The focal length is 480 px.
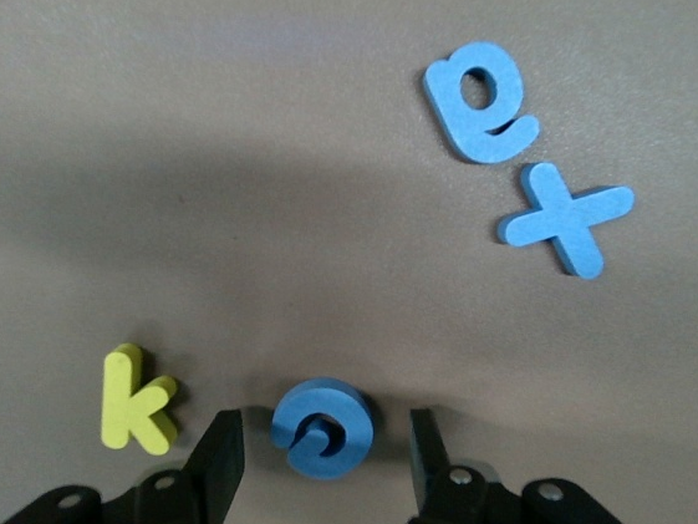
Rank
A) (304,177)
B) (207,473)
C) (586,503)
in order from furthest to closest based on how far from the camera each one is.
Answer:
1. (304,177)
2. (207,473)
3. (586,503)

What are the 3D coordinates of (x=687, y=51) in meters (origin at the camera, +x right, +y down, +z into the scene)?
(0.097, -0.060, 0.133)

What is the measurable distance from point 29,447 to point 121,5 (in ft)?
0.47

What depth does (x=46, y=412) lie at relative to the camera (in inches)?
6.31

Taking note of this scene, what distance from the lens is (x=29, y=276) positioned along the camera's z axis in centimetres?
15.1

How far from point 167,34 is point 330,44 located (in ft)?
0.15

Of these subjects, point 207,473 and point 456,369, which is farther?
point 456,369

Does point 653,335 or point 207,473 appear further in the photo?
point 653,335

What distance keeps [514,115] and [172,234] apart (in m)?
0.11

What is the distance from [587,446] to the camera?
0.16m

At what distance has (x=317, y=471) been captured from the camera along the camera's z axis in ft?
0.50

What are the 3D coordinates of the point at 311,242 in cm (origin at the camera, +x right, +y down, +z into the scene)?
(-1.1, -0.6, 14.7)

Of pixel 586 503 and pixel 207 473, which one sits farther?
pixel 207 473

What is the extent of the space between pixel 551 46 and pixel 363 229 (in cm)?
7.5

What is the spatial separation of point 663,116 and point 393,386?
0.12m

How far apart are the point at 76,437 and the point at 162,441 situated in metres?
0.03

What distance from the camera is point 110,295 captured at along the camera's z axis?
0.15 metres

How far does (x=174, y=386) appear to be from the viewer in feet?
0.51

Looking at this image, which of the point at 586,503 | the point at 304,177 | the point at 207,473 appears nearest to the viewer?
the point at 586,503

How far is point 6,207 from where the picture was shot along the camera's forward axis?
147 millimetres

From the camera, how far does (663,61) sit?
13.4cm

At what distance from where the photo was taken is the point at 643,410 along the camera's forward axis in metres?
0.15

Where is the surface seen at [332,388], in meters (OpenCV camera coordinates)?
(-0.005, 0.039, 0.149)
